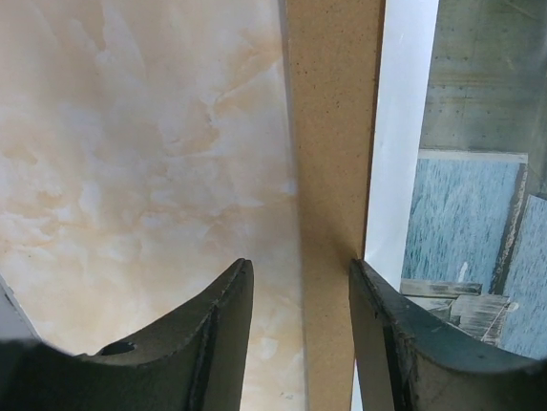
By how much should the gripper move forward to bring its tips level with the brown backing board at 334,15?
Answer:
0.038 m in the pointing direction.
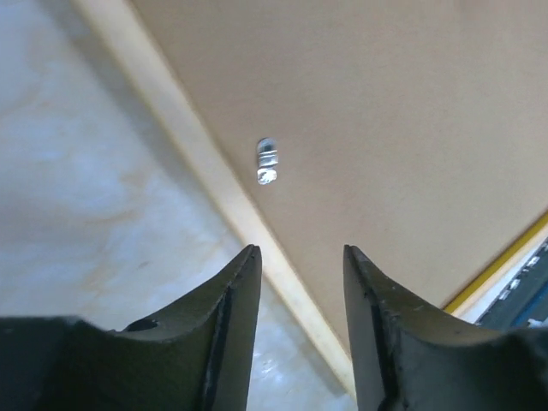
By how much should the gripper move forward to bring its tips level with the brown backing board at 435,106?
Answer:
0.120 m in the pointing direction.
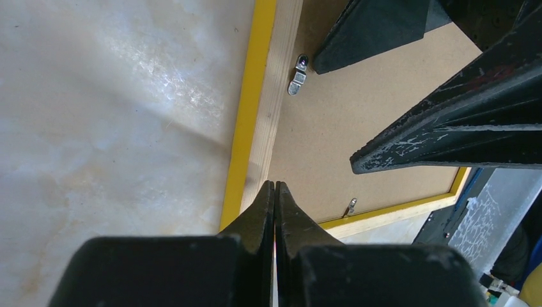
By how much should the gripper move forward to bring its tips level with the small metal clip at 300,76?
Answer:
0.055 m in the pointing direction.
